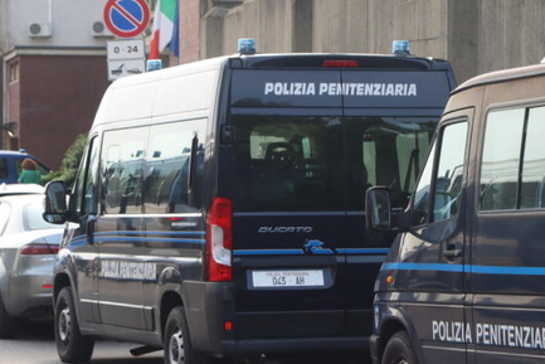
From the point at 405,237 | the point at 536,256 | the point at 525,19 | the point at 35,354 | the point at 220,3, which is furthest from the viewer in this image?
the point at 220,3

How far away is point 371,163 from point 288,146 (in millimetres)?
653

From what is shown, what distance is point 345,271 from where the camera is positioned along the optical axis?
1280 centimetres

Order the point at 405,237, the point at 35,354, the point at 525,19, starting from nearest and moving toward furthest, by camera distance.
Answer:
the point at 405,237 → the point at 35,354 → the point at 525,19

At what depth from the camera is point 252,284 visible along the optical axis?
41.1 ft

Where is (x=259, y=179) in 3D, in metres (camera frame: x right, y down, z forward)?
(-0.09, -0.02, 12.61)

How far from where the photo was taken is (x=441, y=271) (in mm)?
10335

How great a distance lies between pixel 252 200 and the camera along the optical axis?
41.2 ft

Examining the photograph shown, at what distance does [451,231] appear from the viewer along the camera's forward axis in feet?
33.7

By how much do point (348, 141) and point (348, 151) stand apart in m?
0.08

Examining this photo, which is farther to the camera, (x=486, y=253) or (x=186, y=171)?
(x=186, y=171)

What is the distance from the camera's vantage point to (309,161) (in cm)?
1283

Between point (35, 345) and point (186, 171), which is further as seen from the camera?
point (35, 345)

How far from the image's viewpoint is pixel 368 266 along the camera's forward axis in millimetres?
12873

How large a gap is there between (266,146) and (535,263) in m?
3.78

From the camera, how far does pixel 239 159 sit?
12548 mm

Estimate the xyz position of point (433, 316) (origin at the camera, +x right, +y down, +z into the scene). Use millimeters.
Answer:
(924, 773, 10420)

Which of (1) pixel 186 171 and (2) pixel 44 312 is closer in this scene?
(1) pixel 186 171

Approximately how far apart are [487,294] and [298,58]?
3.61 metres

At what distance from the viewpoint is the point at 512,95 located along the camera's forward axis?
979 centimetres

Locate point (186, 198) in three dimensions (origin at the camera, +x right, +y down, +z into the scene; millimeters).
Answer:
(-605, 116, 12904)

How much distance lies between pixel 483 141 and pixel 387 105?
3.03 meters

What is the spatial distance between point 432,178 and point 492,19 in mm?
10476
